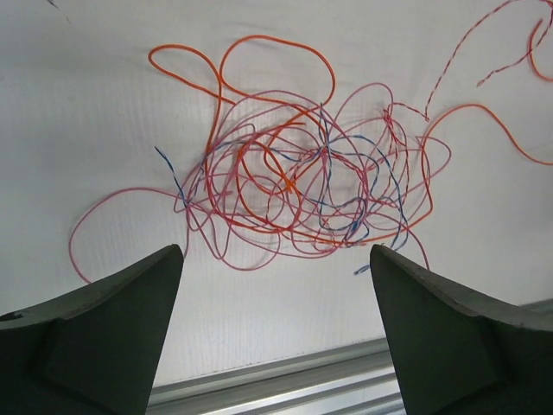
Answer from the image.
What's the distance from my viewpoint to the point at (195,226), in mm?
253
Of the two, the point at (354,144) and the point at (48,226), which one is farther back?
point at (354,144)
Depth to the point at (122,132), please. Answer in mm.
220
